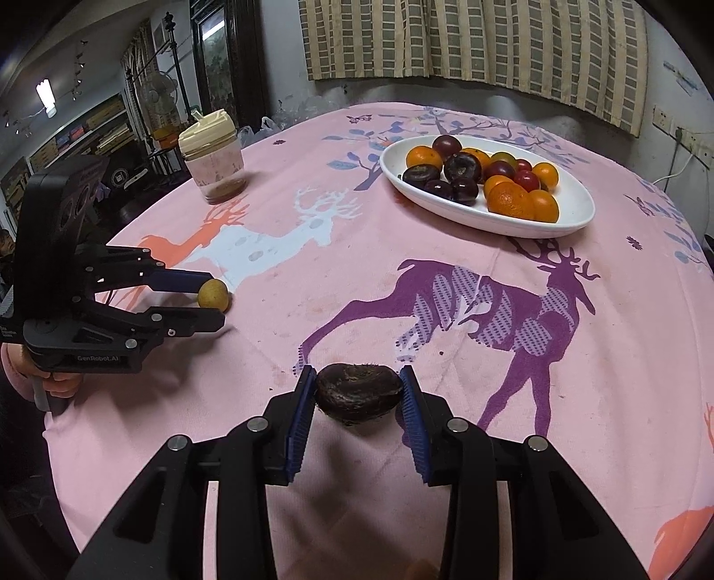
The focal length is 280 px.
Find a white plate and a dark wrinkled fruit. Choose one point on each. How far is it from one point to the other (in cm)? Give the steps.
White plate: at (576, 204), depth ≈ 22.6 cm
Dark wrinkled fruit: at (353, 393), depth ≈ 9.9 cm
Difference in the image plane ≈ 29.1 cm
Depth difference = 22.6 - 9.9 = 12.7 cm
Distance = √(difference in the image plane² + depth difference²) = √(29.1² + 12.7²) = 31.8 cm
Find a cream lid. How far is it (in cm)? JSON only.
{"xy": [209, 130], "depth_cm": 25.3}
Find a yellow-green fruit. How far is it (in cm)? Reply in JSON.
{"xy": [214, 295], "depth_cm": 18.3}
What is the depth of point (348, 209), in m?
0.27
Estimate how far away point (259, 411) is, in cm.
14.0
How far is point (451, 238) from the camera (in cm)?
22.0
